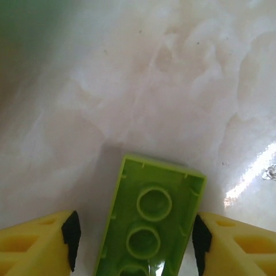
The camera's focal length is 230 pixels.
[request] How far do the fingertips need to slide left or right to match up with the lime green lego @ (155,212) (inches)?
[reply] 0.3 right
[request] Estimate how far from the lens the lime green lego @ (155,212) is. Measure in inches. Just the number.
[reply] 3.5
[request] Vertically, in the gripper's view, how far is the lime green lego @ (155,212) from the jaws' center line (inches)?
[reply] 0.3 up
